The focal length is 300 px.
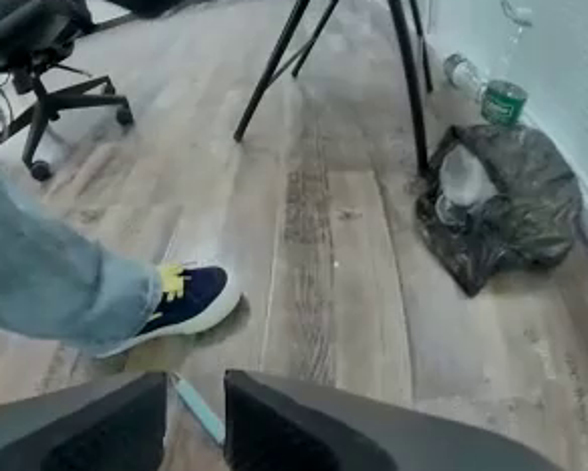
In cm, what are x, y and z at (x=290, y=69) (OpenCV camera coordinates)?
(1.4, -61.1, 106.0)

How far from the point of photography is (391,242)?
1.773ft

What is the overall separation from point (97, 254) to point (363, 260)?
0.399 metres

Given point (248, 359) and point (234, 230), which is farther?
point (234, 230)

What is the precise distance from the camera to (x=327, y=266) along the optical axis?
19.89 inches

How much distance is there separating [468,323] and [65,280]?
535 millimetres

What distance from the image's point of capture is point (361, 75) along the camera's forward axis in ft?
3.253

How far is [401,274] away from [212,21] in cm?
217.2

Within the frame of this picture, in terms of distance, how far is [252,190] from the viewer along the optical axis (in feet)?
2.098

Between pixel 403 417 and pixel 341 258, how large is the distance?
17.34 inches

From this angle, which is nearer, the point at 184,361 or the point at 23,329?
the point at 23,329

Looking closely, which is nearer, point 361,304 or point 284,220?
point 361,304

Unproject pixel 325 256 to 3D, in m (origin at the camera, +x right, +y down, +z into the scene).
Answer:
(0.052, 0.035, 0.519)

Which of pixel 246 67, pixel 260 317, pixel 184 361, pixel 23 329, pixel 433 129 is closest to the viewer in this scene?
pixel 23 329

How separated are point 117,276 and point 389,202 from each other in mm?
498

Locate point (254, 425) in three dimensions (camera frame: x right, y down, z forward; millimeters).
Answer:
(-10, 62, 91)

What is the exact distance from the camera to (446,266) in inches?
19.92

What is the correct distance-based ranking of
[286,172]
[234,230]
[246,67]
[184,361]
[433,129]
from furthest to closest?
1. [246,67]
2. [433,129]
3. [286,172]
4. [234,230]
5. [184,361]

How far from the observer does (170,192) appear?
64.9 centimetres

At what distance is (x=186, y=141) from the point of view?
78.5cm

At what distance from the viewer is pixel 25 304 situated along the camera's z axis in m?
0.228

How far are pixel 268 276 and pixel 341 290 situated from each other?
11.4 cm

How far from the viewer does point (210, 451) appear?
318mm
